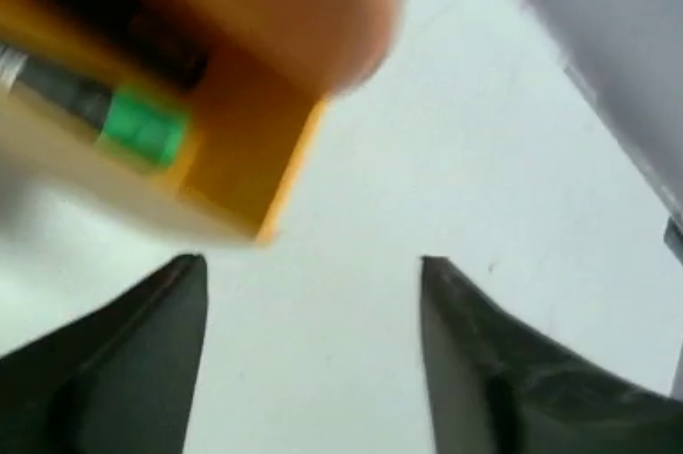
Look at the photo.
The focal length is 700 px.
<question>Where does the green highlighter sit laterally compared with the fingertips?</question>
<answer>69 mm left.</answer>
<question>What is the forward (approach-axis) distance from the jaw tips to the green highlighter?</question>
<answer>112 mm.</answer>
